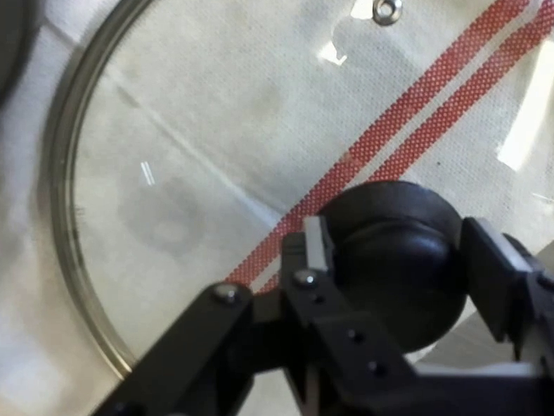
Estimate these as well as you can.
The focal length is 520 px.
Operator: Given the surface at <394, 200> and the lid at pixel <263, 109>, return the one farther from the camera.
Robot: The lid at pixel <263, 109>.
Operator: 10 cm — is the surface at <303, 67> closer than that to the camera? True or false?
Robot: False.
Operator: From where this photo was taken, how far away is the surface at <86, 7>?
Robot: About 18.8 cm.
Operator: Depth-wise, which is further back, the surface at <226, 339> or the surface at <122, 298>?
Robot: The surface at <122, 298>.
Operator: Estimate the camera's range to the surface at <517, 19>.
Robot: About 19.1 cm.
